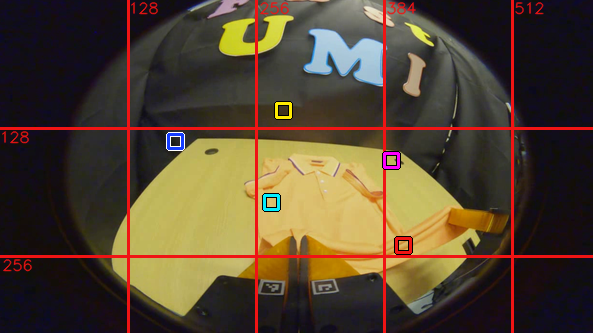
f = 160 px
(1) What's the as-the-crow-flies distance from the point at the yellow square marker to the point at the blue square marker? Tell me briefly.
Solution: roughly 0.644 m
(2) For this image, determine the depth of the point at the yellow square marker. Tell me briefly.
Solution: 0.652 m or so.
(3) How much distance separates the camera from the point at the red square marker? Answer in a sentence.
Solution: That's 0.196 m.
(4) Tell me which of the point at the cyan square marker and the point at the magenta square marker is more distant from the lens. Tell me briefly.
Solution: The point at the magenta square marker, by depth.
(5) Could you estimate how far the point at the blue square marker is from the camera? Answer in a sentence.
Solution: It's 0.673 m away.
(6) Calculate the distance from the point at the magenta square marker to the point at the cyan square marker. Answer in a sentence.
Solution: I'd say 0.625 m.
